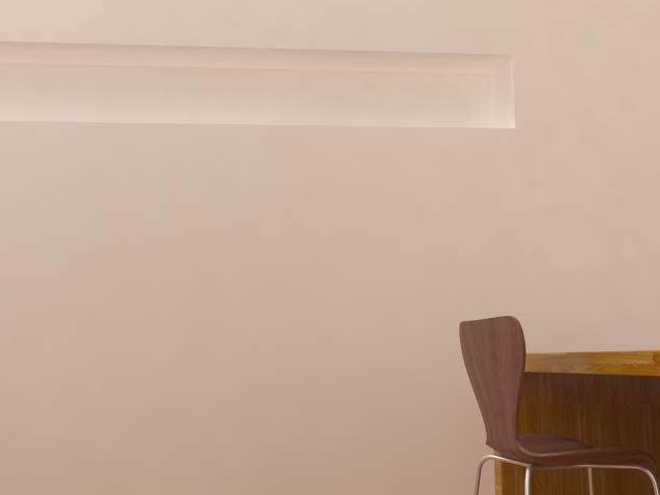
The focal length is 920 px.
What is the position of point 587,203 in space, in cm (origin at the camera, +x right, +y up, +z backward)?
(89, 15, -324)

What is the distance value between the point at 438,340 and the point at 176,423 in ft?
2.98

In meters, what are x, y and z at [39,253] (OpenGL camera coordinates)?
(-0.92, -0.02, -2.87)

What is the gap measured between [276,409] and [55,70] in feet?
4.56

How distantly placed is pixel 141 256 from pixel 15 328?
455mm

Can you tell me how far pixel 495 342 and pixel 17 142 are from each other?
1690mm

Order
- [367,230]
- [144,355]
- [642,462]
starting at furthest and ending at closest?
[367,230] → [144,355] → [642,462]

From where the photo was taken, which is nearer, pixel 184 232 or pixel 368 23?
pixel 184 232

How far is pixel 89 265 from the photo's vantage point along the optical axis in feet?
9.49

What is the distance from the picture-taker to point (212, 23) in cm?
307

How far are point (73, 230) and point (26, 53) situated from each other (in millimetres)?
639

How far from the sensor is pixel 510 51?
10.7 ft

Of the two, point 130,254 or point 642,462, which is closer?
point 642,462

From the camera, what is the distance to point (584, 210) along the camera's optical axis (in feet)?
10.6

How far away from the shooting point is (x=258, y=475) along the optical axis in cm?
291

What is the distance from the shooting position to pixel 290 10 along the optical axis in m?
3.12

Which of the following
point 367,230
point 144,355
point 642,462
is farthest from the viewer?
point 367,230

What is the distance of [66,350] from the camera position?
285cm

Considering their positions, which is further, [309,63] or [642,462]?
[309,63]

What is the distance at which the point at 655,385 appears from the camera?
2.65 meters

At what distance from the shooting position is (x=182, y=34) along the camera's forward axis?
120 inches

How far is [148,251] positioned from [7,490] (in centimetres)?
86

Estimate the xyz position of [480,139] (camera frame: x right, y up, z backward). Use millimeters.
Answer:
(512, 369, -3196)
